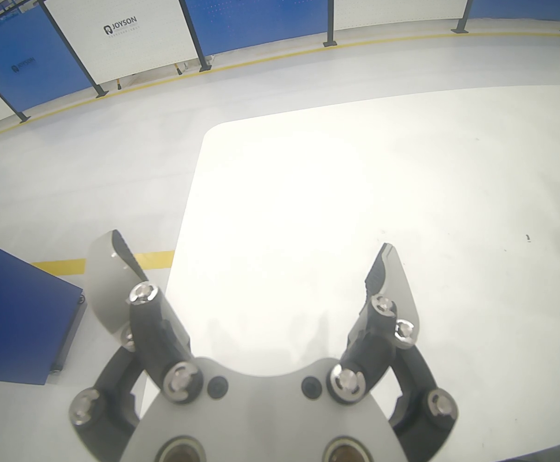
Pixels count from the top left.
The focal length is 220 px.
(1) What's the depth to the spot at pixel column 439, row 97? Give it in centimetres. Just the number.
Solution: 48.7
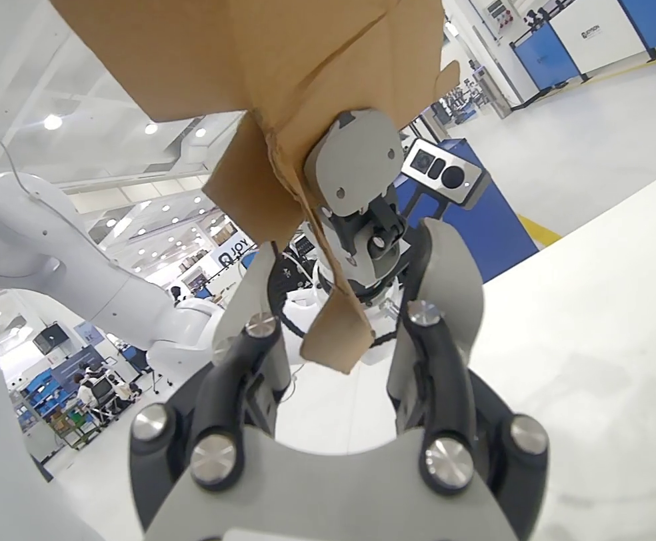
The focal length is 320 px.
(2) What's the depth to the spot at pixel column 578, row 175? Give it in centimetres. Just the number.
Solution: 228.8
